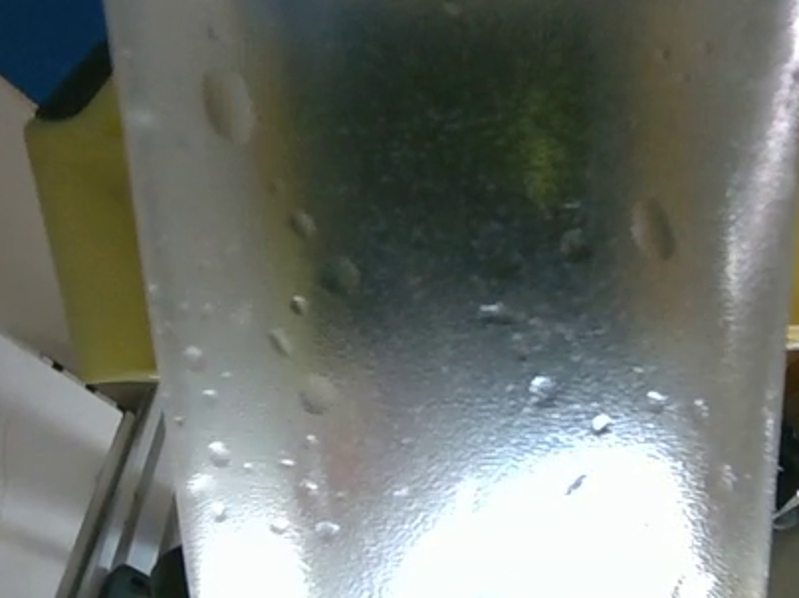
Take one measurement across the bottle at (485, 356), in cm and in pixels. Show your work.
Physical size ≈ 5.7 cm
Edge pixels: (157, 356), (782, 356)
Size in pixels = 782 - 157 = 625 px
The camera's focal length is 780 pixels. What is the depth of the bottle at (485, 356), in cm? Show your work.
Distance from the camera = focal length * physical size / size in pixels = 780 * 5.7 / 625 = 7.1 cm
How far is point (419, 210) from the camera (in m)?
0.067
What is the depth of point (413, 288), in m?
0.069
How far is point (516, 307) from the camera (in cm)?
6.9
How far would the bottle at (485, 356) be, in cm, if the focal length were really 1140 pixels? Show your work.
Distance from the camera = focal length * physical size / size in pixels = 1140 * 5.7 / 625 = 10.4 cm
